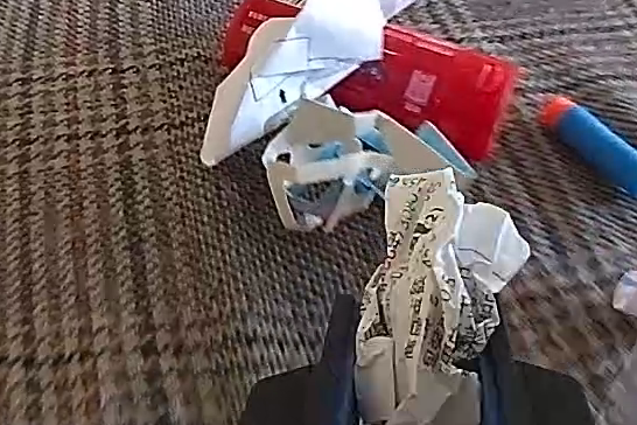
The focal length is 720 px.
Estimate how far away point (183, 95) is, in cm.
22.9
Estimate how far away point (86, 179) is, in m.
0.20
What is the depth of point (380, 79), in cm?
21.3
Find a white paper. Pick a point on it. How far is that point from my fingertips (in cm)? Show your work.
Where the fingertips would meet: pixel (417, 324), depth ≈ 13.1 cm
White paper: pixel (427, 308), depth ≈ 10.1 cm
Ahead = object depth − fingertip depth = 10.1 − 13.1 = -3.0 cm
Right of the fingertips ≈ 0.1 cm
Down from the fingertips ≈ -1.0 cm
Total distance = √(ahead² + right² + down²) = √((-3.0)² + 0.1² + (-1.0)²) = 3.2 cm
